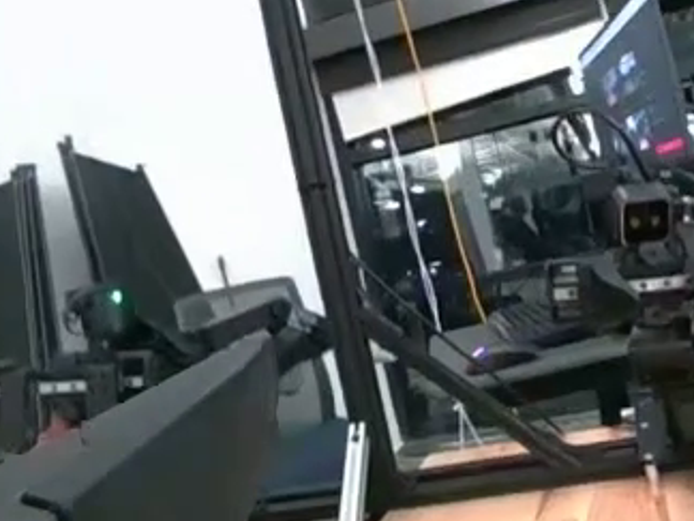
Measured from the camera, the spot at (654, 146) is 1292 millimetres away.
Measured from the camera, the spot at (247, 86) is 3481 millimetres away.
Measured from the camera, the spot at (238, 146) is 3498 millimetres away.
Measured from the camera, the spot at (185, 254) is 3676 millimetres away.
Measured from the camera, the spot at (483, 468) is 861 millimetres away.
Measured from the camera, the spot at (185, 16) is 3474 millimetres away.
